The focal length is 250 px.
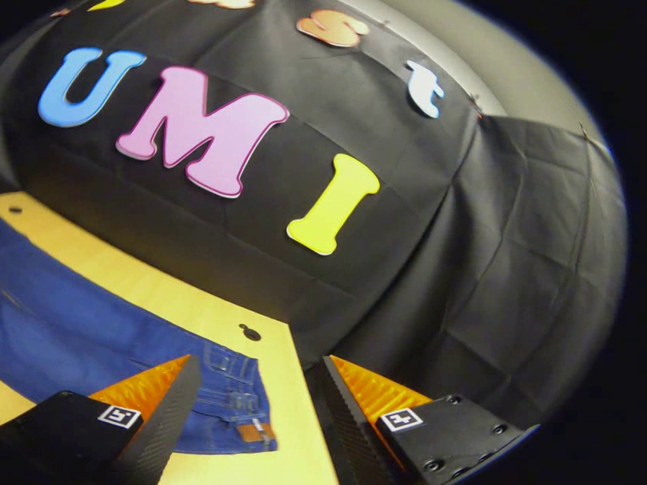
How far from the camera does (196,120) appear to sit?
425 millimetres

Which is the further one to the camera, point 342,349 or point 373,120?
point 342,349

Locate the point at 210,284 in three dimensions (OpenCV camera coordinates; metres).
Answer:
(-0.311, 0.134, 0.622)

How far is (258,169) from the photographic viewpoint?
52.8cm

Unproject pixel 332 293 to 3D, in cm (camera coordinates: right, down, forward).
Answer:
(3.4, 18.2, 76.7)

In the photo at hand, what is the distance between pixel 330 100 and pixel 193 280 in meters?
0.658

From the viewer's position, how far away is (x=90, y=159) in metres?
0.360

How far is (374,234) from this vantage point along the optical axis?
2.384 ft

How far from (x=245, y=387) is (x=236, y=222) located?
1.387 feet

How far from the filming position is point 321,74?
0.483m

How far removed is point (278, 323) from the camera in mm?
748

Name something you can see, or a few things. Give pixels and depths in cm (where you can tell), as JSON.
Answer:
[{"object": "table", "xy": [273, 475]}, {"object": "jeans", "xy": [74, 329], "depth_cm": 21.6}]

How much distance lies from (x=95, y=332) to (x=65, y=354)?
0.095 meters

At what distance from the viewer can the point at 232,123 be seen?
1.498ft

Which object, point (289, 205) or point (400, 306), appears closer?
point (289, 205)

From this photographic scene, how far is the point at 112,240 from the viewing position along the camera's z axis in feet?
1.558

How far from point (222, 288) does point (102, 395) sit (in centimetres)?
62.1
